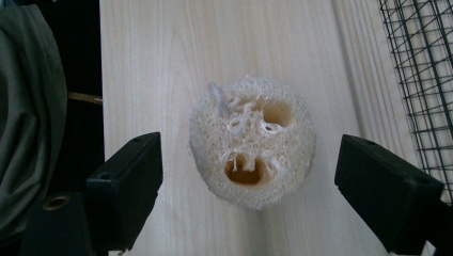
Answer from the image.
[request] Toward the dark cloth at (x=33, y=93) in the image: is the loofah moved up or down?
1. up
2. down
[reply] 1.
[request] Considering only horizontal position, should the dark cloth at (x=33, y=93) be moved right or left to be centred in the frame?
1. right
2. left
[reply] 1.
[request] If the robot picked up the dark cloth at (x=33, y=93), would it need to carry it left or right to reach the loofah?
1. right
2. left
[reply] 1.
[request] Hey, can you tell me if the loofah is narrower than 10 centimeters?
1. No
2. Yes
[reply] 2.
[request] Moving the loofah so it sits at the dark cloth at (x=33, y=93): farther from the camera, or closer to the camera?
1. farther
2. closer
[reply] 1.
